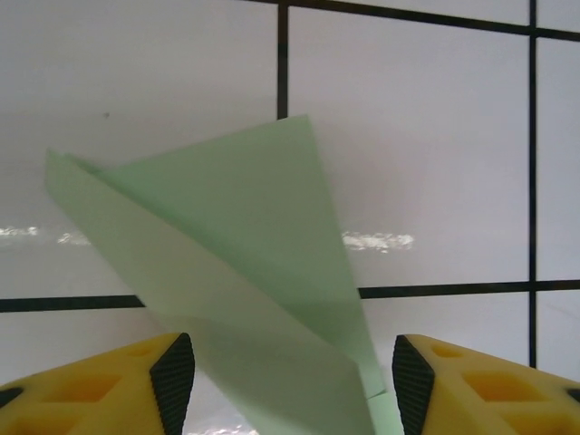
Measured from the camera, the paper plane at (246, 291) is 115 millimetres away.
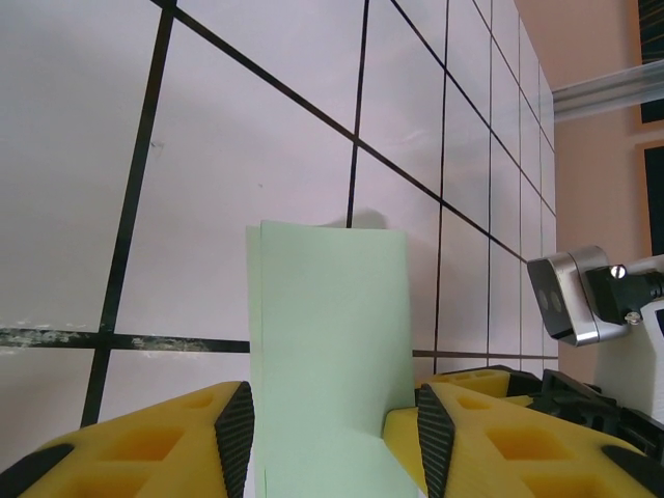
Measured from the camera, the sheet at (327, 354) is 173 millimetres away.
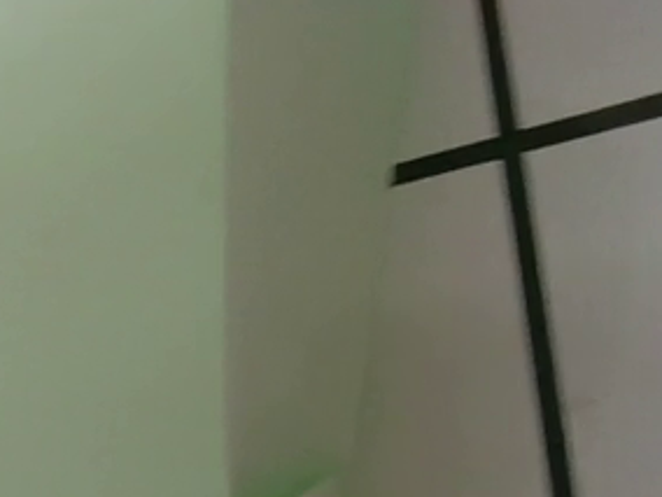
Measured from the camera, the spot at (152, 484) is 169 millimetres away.
